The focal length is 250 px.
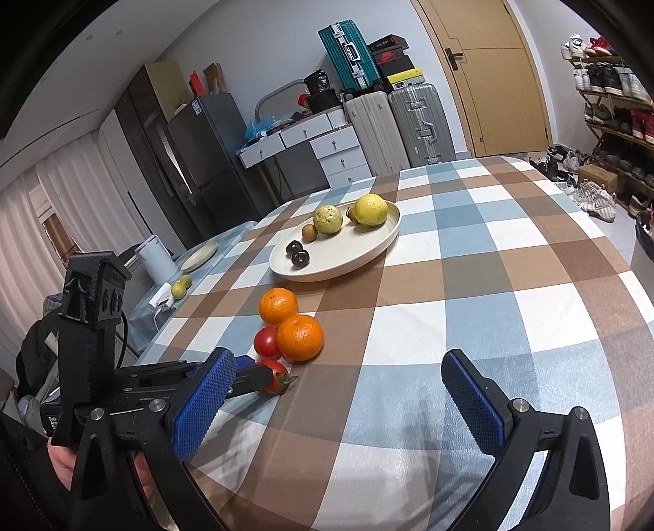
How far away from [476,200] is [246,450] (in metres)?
0.484

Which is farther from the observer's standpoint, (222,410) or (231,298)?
(231,298)

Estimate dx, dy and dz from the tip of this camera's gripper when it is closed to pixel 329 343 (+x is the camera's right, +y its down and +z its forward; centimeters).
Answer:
(-1.1, 2.7, 12.7)

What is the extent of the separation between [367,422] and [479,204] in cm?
37.7

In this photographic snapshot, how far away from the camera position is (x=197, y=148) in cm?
224.6

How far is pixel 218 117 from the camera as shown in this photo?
211.8 centimetres

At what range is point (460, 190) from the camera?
434mm

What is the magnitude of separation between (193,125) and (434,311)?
10.069ft

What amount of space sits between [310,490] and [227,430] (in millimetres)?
113

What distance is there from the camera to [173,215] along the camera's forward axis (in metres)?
3.094

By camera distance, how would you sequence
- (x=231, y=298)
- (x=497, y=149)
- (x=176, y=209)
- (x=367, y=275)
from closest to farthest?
(x=367, y=275)
(x=231, y=298)
(x=497, y=149)
(x=176, y=209)

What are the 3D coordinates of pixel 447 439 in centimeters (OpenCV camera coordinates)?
(7.6, 10.9, 13.7)

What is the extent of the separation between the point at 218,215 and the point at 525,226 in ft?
10.691

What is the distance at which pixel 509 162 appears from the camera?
47.1 centimetres

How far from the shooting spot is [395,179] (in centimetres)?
61.4

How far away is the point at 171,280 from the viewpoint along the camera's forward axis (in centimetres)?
113.3

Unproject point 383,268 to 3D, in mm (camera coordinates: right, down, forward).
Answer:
(58, -18, 324)

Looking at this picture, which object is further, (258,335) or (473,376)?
(258,335)

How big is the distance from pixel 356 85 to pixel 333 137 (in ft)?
1.742

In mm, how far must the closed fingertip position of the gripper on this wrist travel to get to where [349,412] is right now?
90

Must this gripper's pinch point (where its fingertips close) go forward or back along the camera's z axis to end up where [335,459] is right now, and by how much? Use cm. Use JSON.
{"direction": "forward", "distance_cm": 2.5}

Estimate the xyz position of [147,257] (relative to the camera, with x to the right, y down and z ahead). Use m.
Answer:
(-1.056, -0.138, 1.085)

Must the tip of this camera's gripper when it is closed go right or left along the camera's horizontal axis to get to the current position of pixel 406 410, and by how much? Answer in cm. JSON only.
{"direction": "right", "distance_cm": 5.0}

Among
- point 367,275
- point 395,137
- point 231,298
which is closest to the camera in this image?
point 367,275

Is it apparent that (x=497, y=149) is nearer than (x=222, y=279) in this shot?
No

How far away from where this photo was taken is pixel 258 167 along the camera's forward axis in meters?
2.550

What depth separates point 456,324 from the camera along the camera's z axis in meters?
0.212
